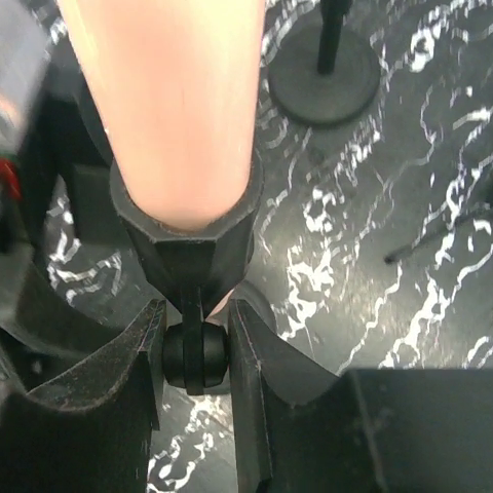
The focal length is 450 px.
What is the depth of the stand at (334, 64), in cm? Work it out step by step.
Real size ≈ 10.7 cm
Edges: (286, 114), (360, 37)
Size in pixels = sqrt((360 - 286)^2 + (114 - 37)^2) = 107 px
Distance = focal length * real size / size in pixels = 450 * 10.7 / 107 = 45.0 cm
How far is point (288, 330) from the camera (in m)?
0.428
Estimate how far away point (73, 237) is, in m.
0.479
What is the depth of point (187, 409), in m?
0.435
